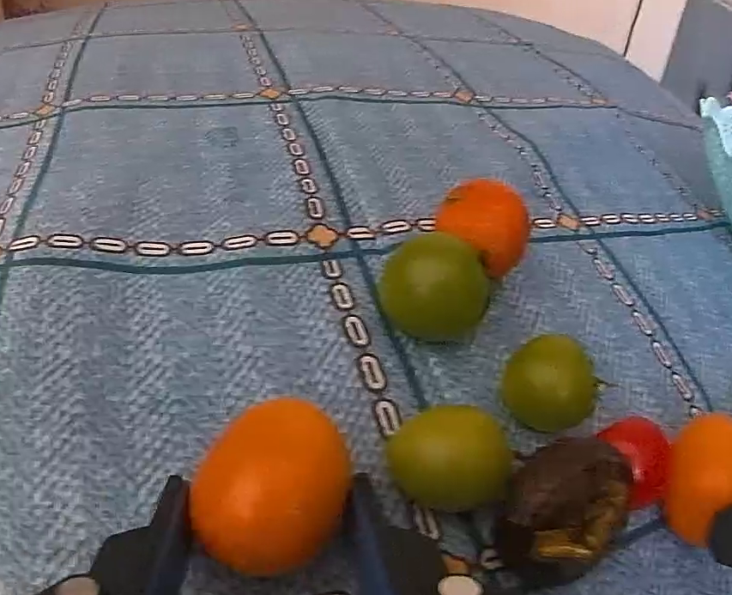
Operator: Which sits further from the lens, pixel (117, 573) or pixel (390, 182)?
Options: pixel (117, 573) | pixel (390, 182)
Robot: pixel (390, 182)
Operator: Camera distance of pixel (484, 183)?
Options: 9.7cm | 13.6cm | 19.1cm
Robot: 19.1cm
Operator: how much farther is pixel (454, 263) compared to pixel (286, 527)
Options: 9.6cm | 14.6cm | 6.4cm | 22.2cm
Robot: 6.4cm
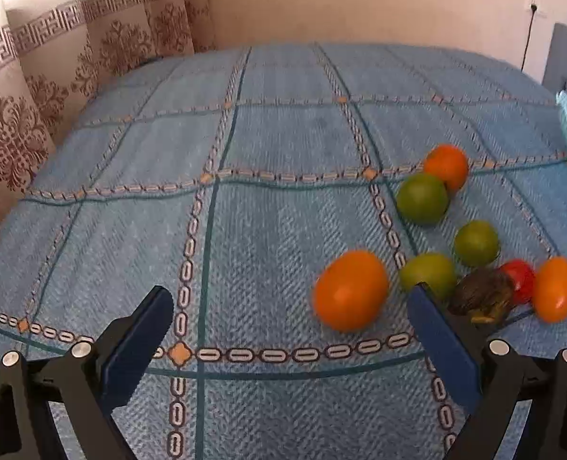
Operator: Which sits further from the lens, pixel (108, 254) or pixel (118, 414)?
Options: pixel (108, 254) | pixel (118, 414)
Robot: pixel (108, 254)
Operator: Camera distance of pixel (437, 331)?
Options: 8.3cm | 3.9cm | 2.7cm | 5.7cm
Robot: 8.3cm
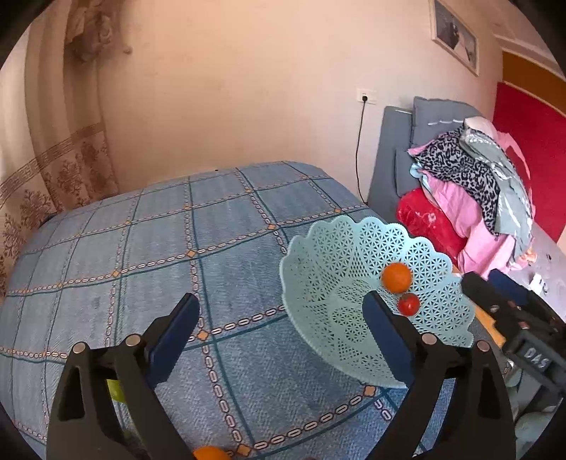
Operator: Which sits further from the lens, pixel (161, 208) or pixel (262, 400)?
Options: pixel (262, 400) | pixel (161, 208)
Robot: pixel (161, 208)
Operator: Camera distance of pixel (225, 263)?
Options: 149.4cm | 85.6cm | 28.1cm | 49.1cm
Robot: 28.1cm
